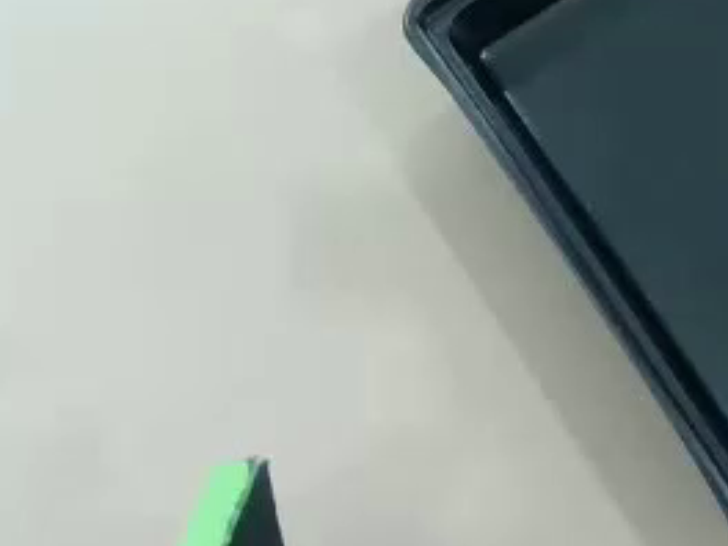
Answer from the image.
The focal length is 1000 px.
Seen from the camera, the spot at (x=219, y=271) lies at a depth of 28.9 cm.
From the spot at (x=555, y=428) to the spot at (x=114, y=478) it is 13.3 cm.
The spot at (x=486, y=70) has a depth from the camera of 26.2 cm.
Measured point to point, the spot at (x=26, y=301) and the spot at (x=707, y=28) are 22.2 cm apart.
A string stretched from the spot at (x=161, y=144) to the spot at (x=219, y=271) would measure 4.4 cm.
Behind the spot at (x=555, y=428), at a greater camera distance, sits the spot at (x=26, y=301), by 5.0 cm.
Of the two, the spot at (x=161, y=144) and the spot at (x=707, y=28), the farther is the spot at (x=161, y=144).
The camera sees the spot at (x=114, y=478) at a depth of 29.4 cm.
